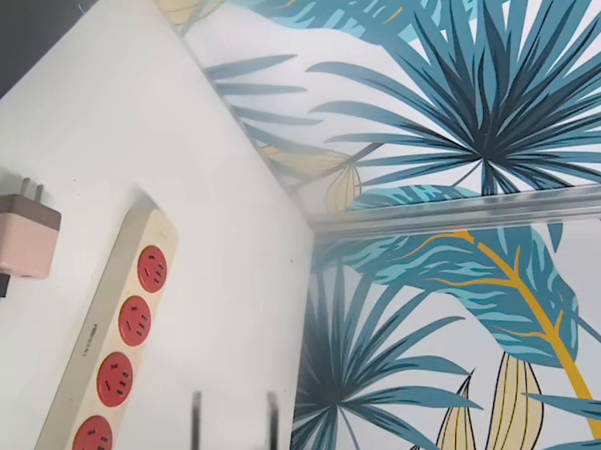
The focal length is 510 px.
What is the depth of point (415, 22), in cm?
52.4
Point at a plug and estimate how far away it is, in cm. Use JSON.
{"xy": [20, 234], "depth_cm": 32.5}
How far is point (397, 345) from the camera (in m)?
0.737
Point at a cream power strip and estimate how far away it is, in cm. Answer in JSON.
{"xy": [101, 376], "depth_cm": 36.9}
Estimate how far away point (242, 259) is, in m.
0.629
